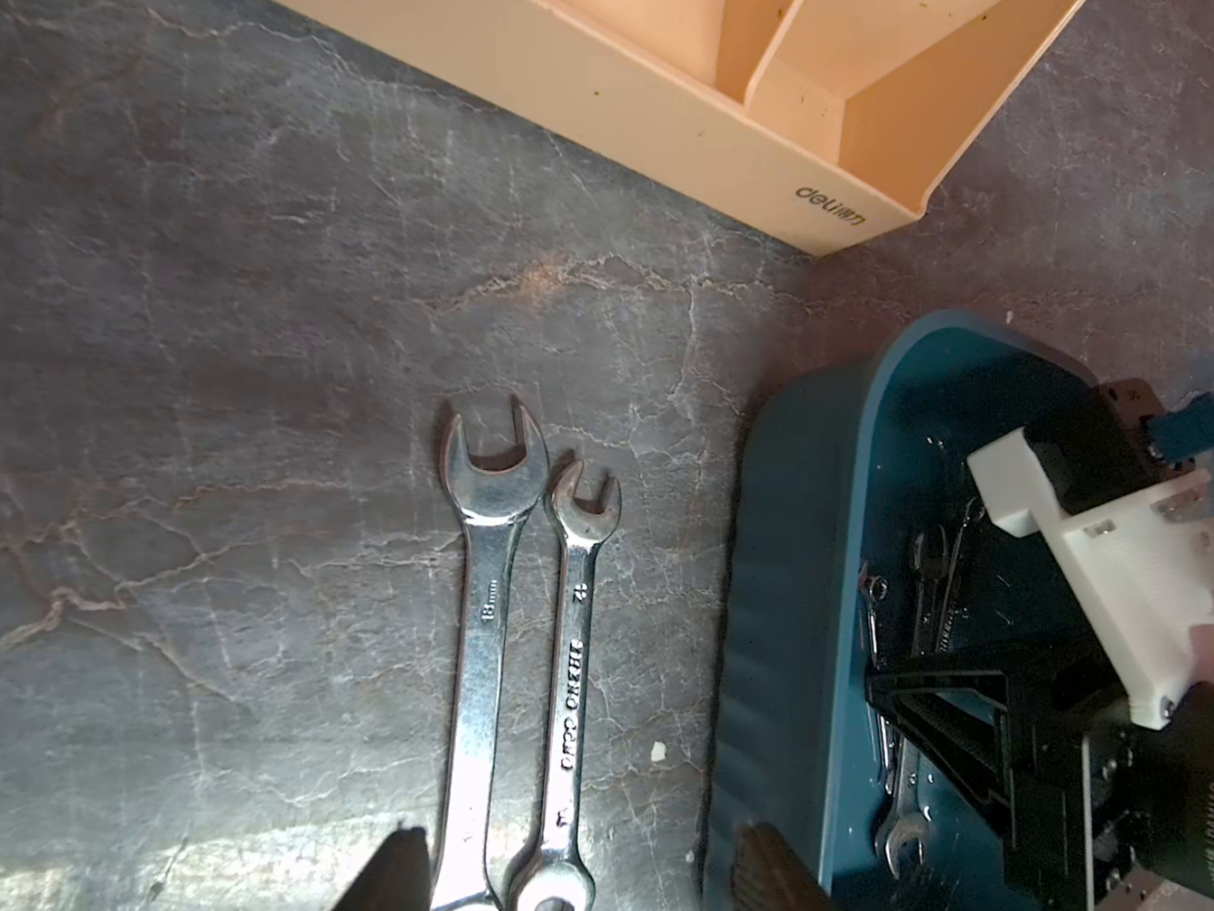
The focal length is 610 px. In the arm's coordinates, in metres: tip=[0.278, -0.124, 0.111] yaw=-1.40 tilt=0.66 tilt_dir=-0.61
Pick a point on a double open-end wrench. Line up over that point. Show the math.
Double open-end wrench: pixel (494, 498)
Spot straight below the gripper: (422, 683)
Error right in the picture ≈ 0.023 m
Error up in the picture ≈ 0.053 m
Picture right, in the arm's axes = (cos(yaw), sin(yaw)) = (cos(-1.40), sin(-1.40)) = (0.170, -0.985)
Picture up, in the arm's axes = (-sin(yaw), cos(yaw)) = (0.985, 0.170)
Move = error right × picture right + error up × picture up = 0.023 × (0.170, -0.985) + 0.053 × (0.985, 0.170) = (0.056, -0.014) m
Goal = tip + move = (0.278, -0.124) + (0.056, -0.014) = (0.334, -0.138) m
Distance to move = √(0.056² + (-0.014)²) = 0.058 m
Already lined up (within 0.02 m)? 0.058 ≥ 0.02, so no
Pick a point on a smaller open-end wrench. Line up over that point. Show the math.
Smaller open-end wrench: pixel (555, 874)
Spot straight below the gripper: (422, 683)
Error right in the picture ≈ 0.044 m
Error up in the picture ≈ -0.065 m
Picture right, in the arm's axes = (cos(yaw), sin(yaw)) = (cos(-1.40), sin(-1.40)) = (0.170, -0.985)
Picture up, in the arm's axes = (-sin(yaw), cos(yaw)) = (0.985, 0.170)
Move = error right × picture right + error up × picture up = 0.044 × (0.170, -0.985) + (-0.065) × (0.985, 0.170) = (-0.057, -0.054) m
Goal = tip + move = (0.278, -0.124) + (-0.057, -0.054) = (0.221, -0.178) m
Distance to move = √((-0.057)² + (-0.054)²) = 0.079 m
Already lined up (within 0.02 m)? 0.079 ≥ 0.02, so no
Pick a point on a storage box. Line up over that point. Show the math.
Storage box: pixel (796, 95)
Spot straight below the gripper: (422, 683)
Error right in the picture ≈ 0.144 m
Error up in the picture ≈ 0.199 m
Picture right, in the arm's axes = (cos(yaw), sin(yaw)) = (cos(-1.40), sin(-1.40)) = (0.170, -0.985)
Picture up, in the arm's axes = (-sin(yaw), cos(yaw)) = (0.985, 0.170)
Move = error right × picture right + error up × picture up = 0.144 × (0.170, -0.985) + 0.199 × (0.985, 0.170) = (0.220, -0.108) m
Goal = tip + move = (0.278, -0.124) + (0.220, -0.108) = (0.498, -0.232) m
Distance to move = √(0.220² + (-0.108)²) = 0.245 m
Already lined up (within 0.02 m)? 0.245 ≥ 0.02, so no
